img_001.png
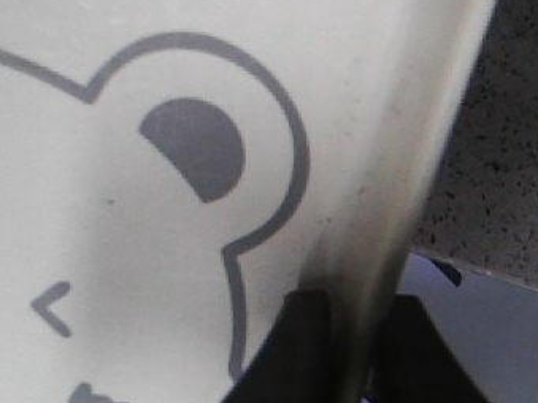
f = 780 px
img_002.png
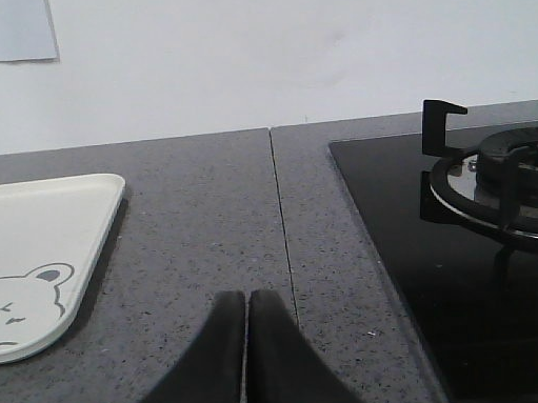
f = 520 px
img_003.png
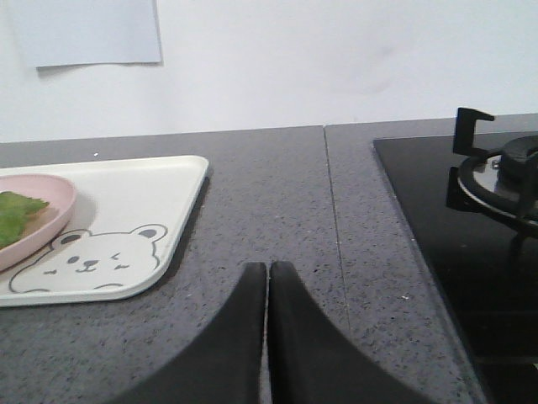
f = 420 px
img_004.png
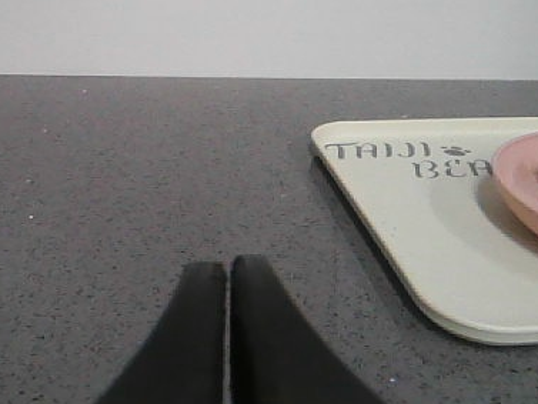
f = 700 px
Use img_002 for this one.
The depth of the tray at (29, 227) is 455 mm.
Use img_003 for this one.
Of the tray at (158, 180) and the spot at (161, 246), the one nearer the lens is the spot at (161, 246).
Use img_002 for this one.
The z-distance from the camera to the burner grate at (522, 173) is 387 mm.
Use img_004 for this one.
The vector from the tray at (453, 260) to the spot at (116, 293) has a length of 179 mm.
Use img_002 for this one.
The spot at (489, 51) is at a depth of 661 mm.
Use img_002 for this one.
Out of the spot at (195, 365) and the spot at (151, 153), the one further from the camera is the spot at (151, 153).
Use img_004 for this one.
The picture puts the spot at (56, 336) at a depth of 309 mm.
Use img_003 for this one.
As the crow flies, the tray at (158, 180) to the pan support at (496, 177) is 369 mm.
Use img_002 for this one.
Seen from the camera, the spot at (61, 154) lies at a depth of 653 mm.
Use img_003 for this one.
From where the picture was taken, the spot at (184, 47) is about 642 mm away.
